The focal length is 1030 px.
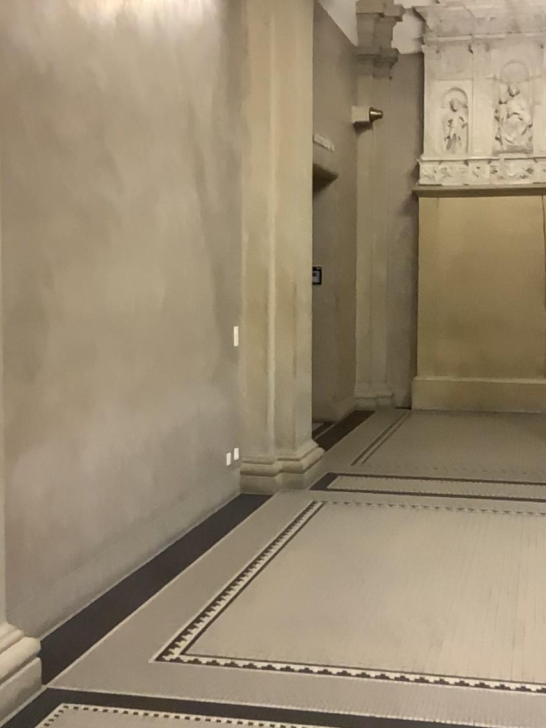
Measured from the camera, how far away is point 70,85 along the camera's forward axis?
4744 mm

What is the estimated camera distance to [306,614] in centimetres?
486

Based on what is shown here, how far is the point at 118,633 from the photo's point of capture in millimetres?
4689

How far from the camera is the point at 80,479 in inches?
195

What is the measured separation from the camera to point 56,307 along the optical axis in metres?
4.62

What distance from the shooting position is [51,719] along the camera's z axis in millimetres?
3800

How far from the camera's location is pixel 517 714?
3.77 m

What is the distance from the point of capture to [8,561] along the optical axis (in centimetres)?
434
